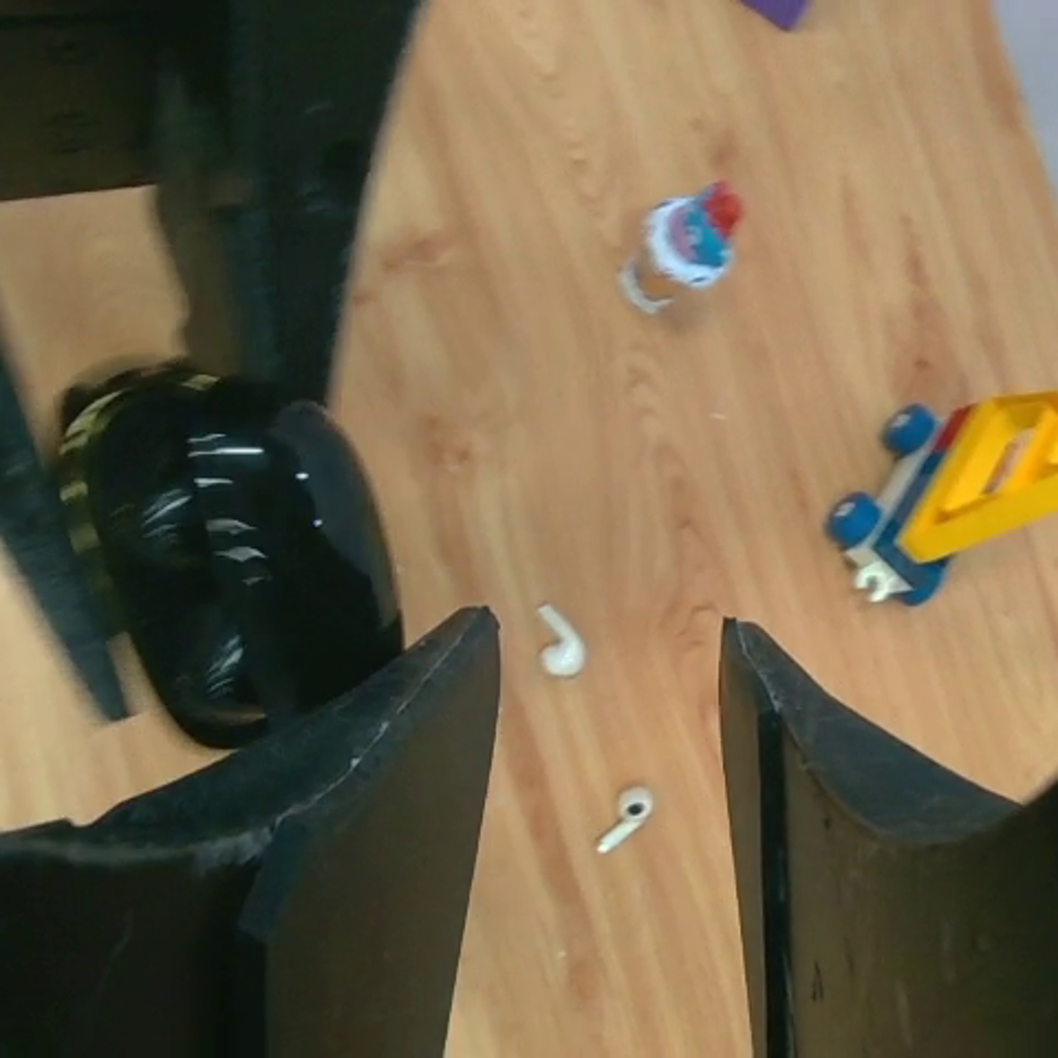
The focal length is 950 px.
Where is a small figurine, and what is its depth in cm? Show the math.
Position in the image: (682, 263)
Endpoints: (662, 206), (702, 287)
Span in pixels = sqrt((702 - 662)^2 + (287 - 206)^2) = 90 px
Real span ≈ 3.9 cm
Distance from the camera = focal length * real span / span in pixels = 950 * 3.9 / 90 = 41.2 cm
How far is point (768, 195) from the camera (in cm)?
50.2
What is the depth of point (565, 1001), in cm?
38.9
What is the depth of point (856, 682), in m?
0.476
